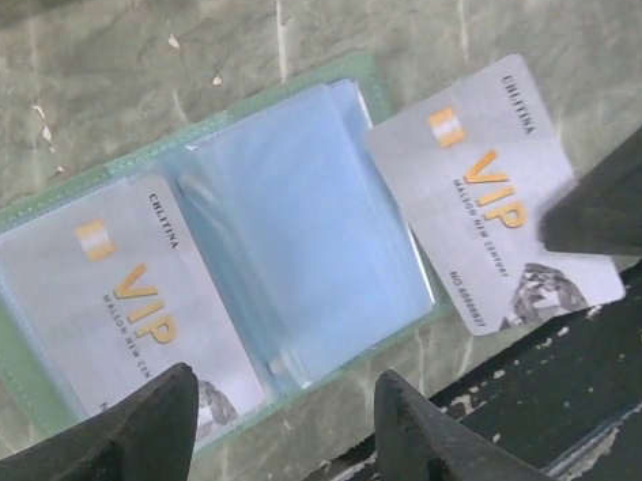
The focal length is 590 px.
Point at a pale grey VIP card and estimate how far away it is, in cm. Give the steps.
Location: (468, 155)
Opposite edges: (442, 93), (542, 319)
Apparent span = sqrt((542 - 442)^2 + (319 - 93)^2) = 247 px
Real span: about 8.3 cm
Depth = focal length * real span / apparent span = 590 * 8.3 / 247 = 19.8 cm
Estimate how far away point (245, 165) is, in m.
0.189
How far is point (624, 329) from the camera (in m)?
0.286
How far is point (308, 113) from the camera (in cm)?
19.5
